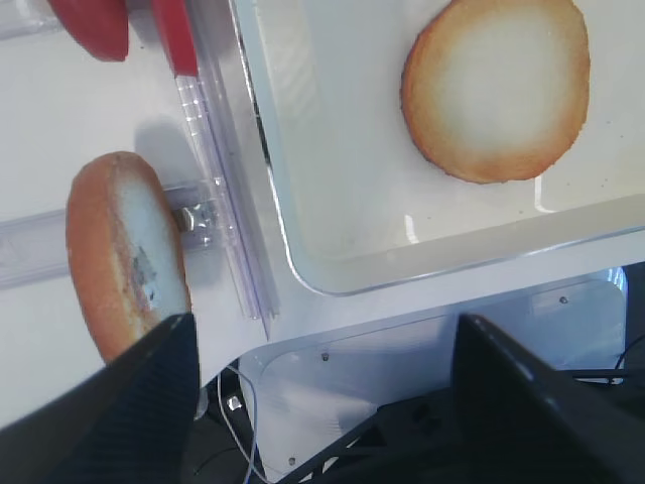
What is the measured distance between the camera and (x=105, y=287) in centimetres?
16.4

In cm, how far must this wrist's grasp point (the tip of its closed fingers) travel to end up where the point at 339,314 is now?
17.6

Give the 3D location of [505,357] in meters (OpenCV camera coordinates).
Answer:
(0.034, 0.026, 0.093)

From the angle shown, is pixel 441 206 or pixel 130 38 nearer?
pixel 130 38

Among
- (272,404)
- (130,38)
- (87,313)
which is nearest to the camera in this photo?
(87,313)

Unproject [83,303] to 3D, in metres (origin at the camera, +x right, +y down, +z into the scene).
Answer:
(-0.080, 0.028, 0.165)

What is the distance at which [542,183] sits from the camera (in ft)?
0.926

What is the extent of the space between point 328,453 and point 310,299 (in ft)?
0.795

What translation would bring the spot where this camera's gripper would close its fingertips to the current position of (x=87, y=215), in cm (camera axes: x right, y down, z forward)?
(-8.1, -2.9, 4.6)

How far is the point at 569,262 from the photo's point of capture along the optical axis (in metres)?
0.303

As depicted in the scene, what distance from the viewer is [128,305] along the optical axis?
0.168 metres

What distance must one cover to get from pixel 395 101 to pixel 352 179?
46mm

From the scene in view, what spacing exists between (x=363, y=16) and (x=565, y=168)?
14.3cm

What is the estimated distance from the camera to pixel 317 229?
0.273 meters

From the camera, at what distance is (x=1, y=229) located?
0.249 m

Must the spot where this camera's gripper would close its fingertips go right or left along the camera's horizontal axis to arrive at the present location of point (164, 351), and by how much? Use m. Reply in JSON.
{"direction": "left", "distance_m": 0.032}

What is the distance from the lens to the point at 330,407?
0.583 meters

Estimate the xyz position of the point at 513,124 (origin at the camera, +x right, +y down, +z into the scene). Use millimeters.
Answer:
(95, -48, 250)

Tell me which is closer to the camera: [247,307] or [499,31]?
[499,31]

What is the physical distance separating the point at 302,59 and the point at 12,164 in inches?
5.87

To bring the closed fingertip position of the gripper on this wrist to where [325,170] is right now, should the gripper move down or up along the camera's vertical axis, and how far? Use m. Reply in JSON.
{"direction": "up", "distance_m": 0.054}

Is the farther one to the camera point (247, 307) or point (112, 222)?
point (247, 307)

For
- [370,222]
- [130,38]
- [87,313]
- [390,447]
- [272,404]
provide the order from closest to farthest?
1. [87,313]
2. [130,38]
3. [370,222]
4. [390,447]
5. [272,404]

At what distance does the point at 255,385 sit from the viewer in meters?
0.560

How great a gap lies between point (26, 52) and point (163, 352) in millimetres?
194

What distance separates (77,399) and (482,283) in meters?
0.262

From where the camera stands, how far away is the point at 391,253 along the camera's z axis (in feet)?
0.922
